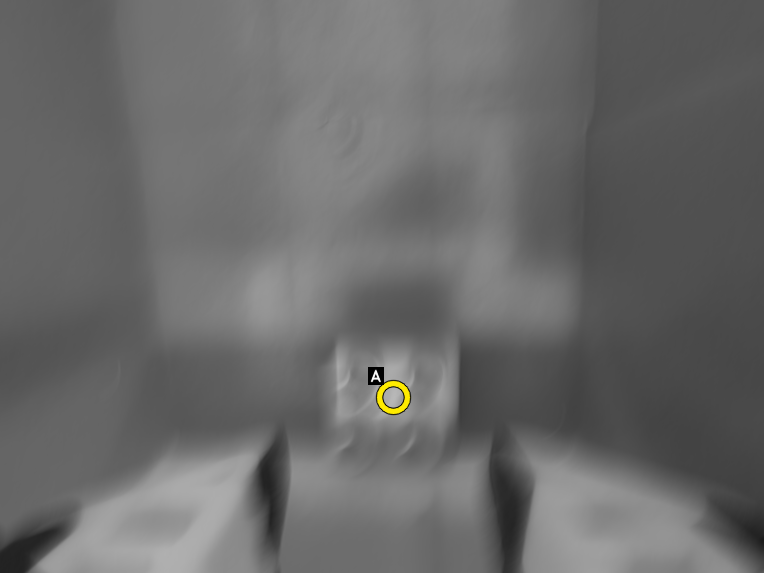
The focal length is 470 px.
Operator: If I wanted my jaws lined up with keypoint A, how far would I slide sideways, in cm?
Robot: right by 0.3
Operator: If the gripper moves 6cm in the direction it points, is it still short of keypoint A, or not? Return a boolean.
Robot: false
